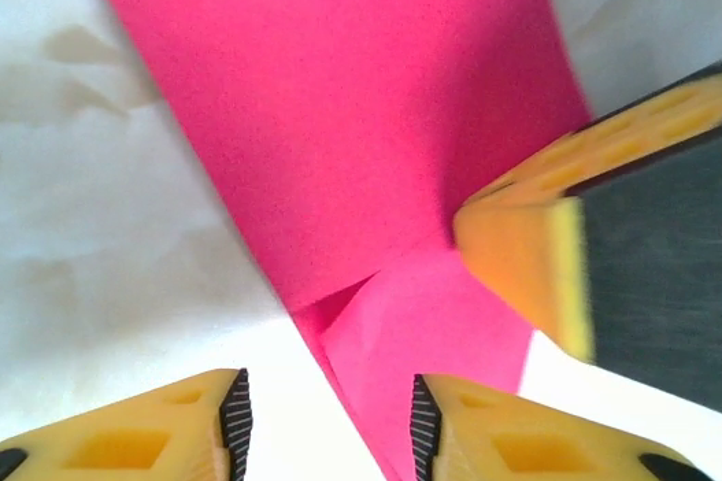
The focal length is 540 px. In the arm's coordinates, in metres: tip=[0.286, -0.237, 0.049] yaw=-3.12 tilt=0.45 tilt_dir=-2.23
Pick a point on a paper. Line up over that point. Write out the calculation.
Paper: at (341, 28)
Going straight down, the gripper lands at: (286, 327)
Error right in the picture ≈ 0.013 m
Error up in the picture ≈ 0.070 m
Picture right, in the arm's axes = (cos(yaw), sin(yaw)) = (cos(-3.12), sin(-3.12)) = (-1.000, -0.022)
Picture up, in the arm's axes = (-sin(yaw), cos(yaw)) = (0.022, -1.000)
Move = error right × picture right + error up × picture up = 0.013 × (-1.000, -0.022) + 0.070 × (0.022, -1.000) = (-0.011, -0.070) m
New position = tip + move = (0.286, -0.237) + (-0.011, -0.070) = (0.275, -0.307) m
Distance to move = √((-0.011)² + (-0.070)²) = 0.071 m
Lined up before the move (within 0.02 m)? 0.071 ≥ 0.02, so no
